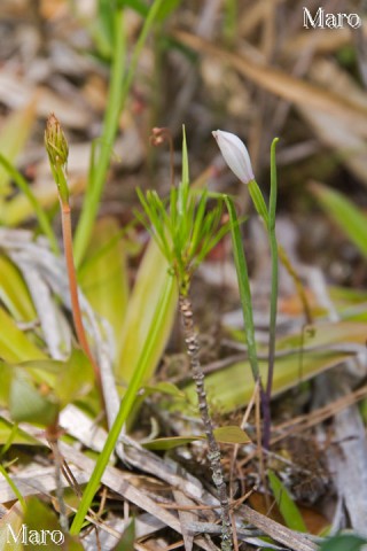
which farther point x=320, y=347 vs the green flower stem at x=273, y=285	Point x=320, y=347
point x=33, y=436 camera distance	13.1 in
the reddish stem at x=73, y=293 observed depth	12.5 in
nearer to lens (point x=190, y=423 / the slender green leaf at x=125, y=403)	The slender green leaf at x=125, y=403
